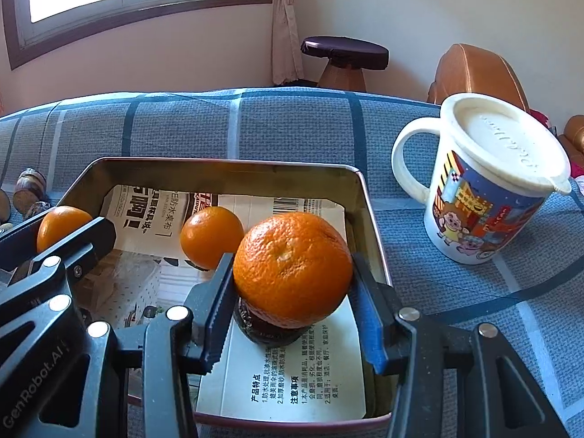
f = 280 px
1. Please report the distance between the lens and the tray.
18.9 centimetres
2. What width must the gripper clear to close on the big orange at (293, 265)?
4.4 centimetres
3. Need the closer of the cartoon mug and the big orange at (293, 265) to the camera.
the big orange
